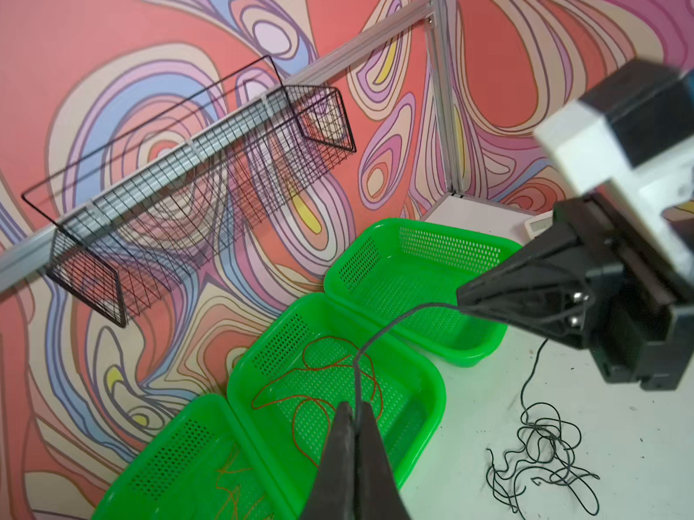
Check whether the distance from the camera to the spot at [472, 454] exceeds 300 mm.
yes
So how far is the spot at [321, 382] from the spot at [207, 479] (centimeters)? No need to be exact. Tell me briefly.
distance from the spot at [321, 382] to the spot at [207, 479] is roughly 26 cm
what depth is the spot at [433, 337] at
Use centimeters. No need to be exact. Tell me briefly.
In camera coordinates, the spot at [433, 337] has a depth of 58 cm.
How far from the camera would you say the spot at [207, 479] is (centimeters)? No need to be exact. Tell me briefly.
In this image, the depth of the spot at [207, 479] is roughly 56 cm.
